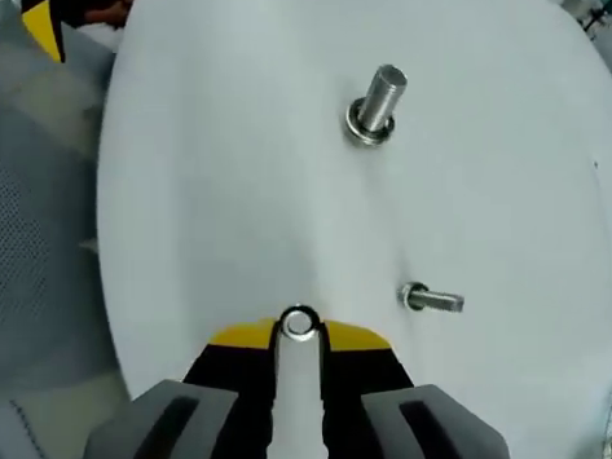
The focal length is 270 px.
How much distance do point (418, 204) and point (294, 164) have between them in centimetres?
9.3

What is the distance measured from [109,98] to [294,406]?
0.300m

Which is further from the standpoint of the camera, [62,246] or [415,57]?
[415,57]

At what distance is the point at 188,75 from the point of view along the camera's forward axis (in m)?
0.193

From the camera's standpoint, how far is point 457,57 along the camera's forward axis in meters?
0.215

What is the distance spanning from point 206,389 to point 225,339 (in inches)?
1.21

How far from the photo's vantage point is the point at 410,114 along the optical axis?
0.648 ft

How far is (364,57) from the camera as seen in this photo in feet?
0.671

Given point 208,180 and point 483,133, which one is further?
point 483,133

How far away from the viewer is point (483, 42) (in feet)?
0.742

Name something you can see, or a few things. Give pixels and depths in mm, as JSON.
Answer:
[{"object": "washer", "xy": [300, 323], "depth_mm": 135}]

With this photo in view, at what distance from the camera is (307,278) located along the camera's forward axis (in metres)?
0.173

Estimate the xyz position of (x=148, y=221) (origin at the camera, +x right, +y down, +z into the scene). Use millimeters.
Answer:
(-112, -4, 173)

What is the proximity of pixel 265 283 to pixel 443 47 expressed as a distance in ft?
0.937

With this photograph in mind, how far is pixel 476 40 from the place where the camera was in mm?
225

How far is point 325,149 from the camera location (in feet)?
0.616

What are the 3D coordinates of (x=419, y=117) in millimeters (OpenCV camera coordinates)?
(95, -89, 198)
